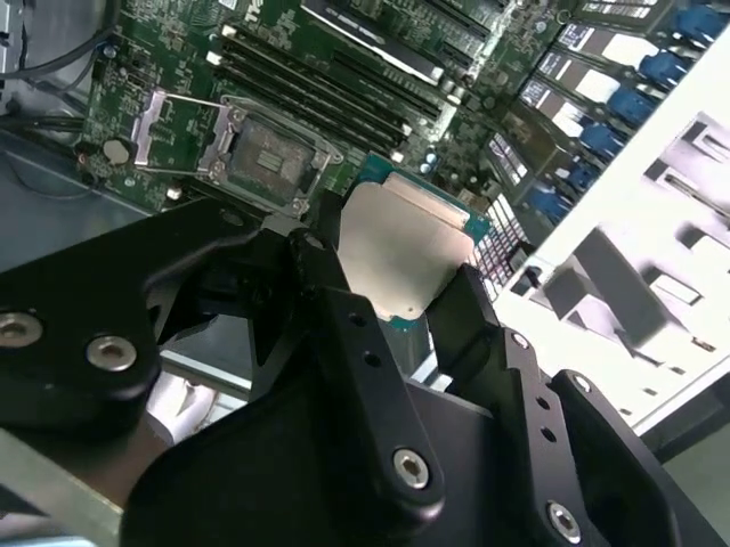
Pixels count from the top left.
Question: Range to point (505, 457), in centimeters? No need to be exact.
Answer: ~8 cm

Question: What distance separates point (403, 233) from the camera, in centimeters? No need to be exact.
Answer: ~14 cm

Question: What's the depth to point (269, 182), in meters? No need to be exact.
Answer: ~0.38 m

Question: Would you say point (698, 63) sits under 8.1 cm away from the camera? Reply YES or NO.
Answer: NO

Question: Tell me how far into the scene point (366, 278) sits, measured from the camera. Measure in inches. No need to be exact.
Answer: ~6 in

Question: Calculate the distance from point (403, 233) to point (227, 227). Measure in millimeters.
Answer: ~57 mm

